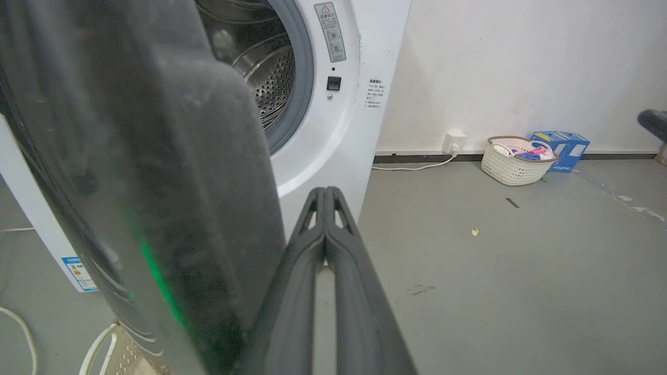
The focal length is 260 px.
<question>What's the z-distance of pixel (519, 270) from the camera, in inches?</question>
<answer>Estimated at 30.6 inches.</answer>
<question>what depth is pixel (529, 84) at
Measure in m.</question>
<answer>Somewhere near 1.134 meters.</answer>
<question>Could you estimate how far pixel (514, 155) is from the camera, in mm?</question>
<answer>It's 1107 millimeters away.</answer>
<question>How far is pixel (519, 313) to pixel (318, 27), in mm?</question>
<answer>I'd say 806 millimeters.</answer>
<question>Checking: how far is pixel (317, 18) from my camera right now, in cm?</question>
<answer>About 35.9 centimeters.</answer>
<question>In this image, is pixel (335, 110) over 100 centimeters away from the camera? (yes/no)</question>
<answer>No.</answer>
